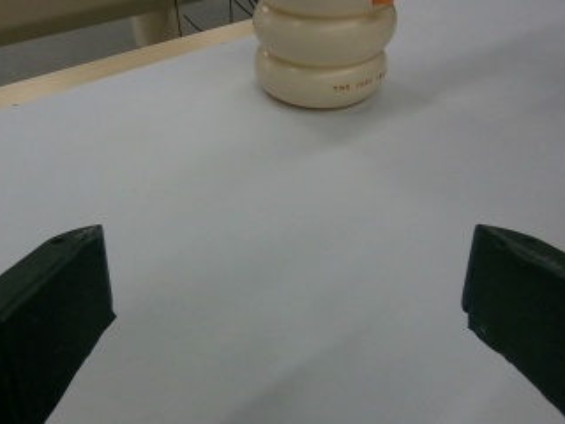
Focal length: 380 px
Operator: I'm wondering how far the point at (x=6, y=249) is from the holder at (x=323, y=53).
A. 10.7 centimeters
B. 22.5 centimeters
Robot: B.
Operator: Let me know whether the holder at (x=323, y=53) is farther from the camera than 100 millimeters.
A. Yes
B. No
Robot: A.
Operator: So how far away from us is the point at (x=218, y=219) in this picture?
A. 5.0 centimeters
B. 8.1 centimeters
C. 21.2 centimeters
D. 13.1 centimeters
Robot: C.
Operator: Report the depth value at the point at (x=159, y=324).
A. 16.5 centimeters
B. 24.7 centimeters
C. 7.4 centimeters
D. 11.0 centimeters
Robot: A.
